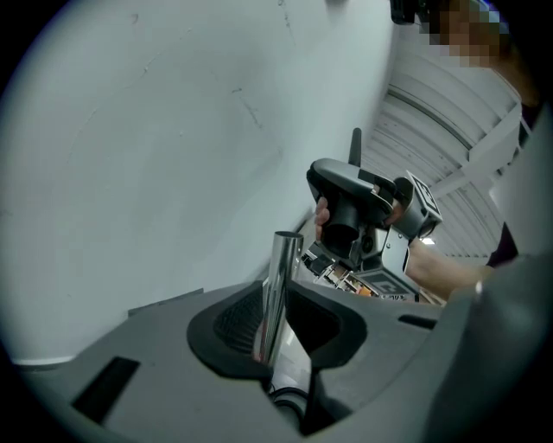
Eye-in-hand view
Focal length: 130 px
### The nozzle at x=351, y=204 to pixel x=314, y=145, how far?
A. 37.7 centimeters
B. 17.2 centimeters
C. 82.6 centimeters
A.

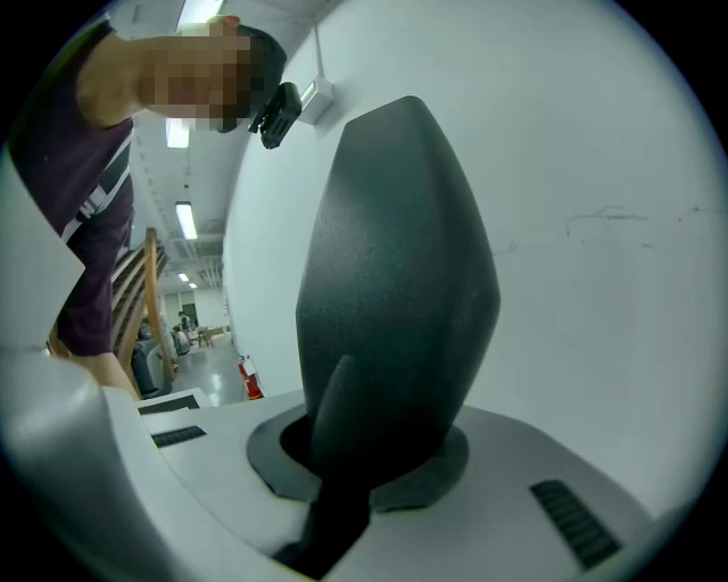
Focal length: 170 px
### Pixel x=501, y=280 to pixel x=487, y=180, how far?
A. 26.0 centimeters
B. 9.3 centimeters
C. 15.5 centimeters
B.

